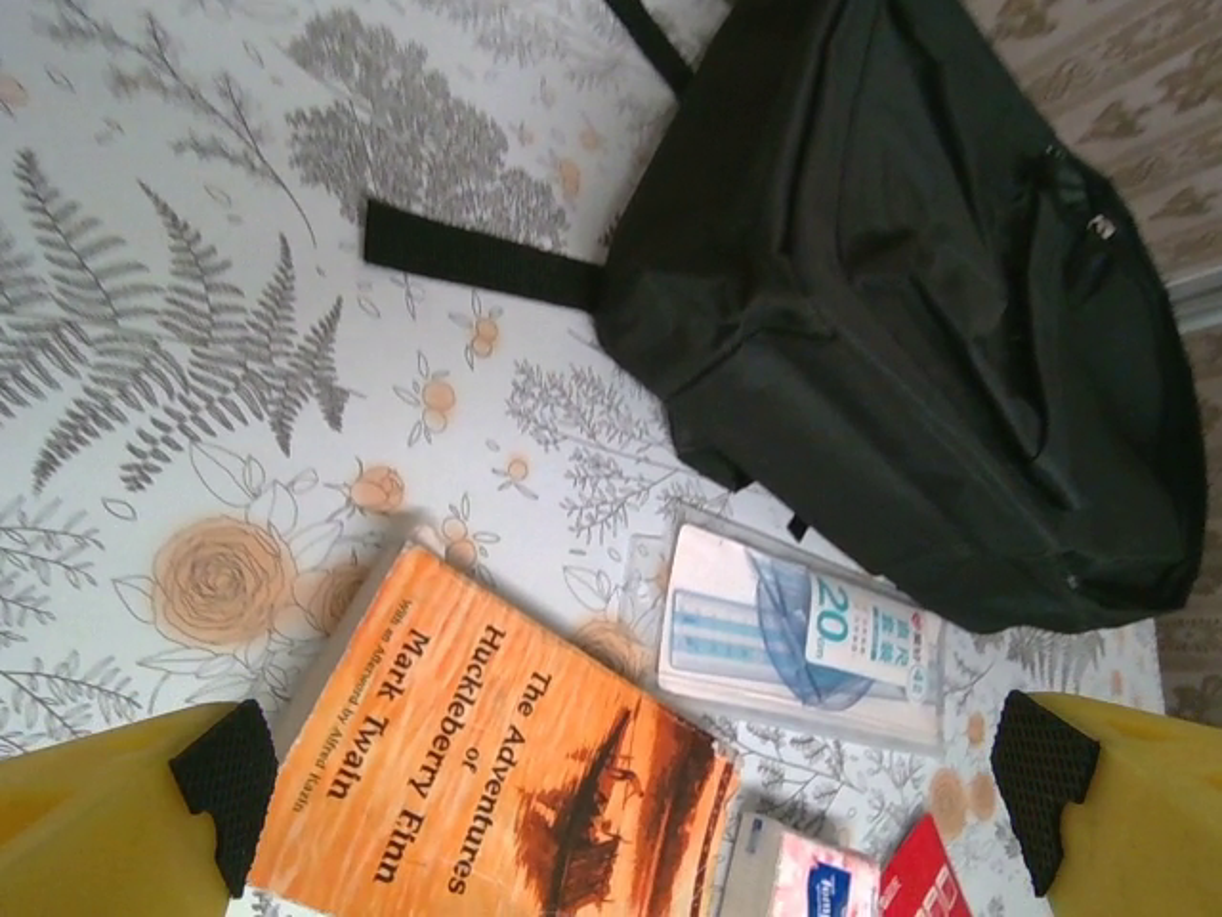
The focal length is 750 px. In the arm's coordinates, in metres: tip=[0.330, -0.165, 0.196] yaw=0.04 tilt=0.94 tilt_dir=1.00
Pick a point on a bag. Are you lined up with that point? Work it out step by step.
Bag: at (892, 314)
Where the gripper would land, going straight down: (273, 693)
Error right in the picture ≈ 0.188 m
Error up in the picture ≈ 0.141 m
Picture right, in the arm's axes = (cos(yaw), sin(yaw)) = (cos(0.04), sin(0.04)) = (0.999, 0.040)
Picture up, in the arm's axes = (-sin(yaw), cos(yaw)) = (-0.040, 0.999)
Move = error right * picture right + error up * picture up = 0.188 * (0.999, 0.040) + 0.141 * (-0.040, 0.999) = (0.182, 0.148) m
Goal = tip + move = (0.330, -0.165) + (0.182, 0.148) = (0.512, -0.017) m
Distance to move = sqrt(0.182^2 + 0.148^2) = 0.235 m
Lined up (within 0.02 m)? 0.235 >= 0.02, so no
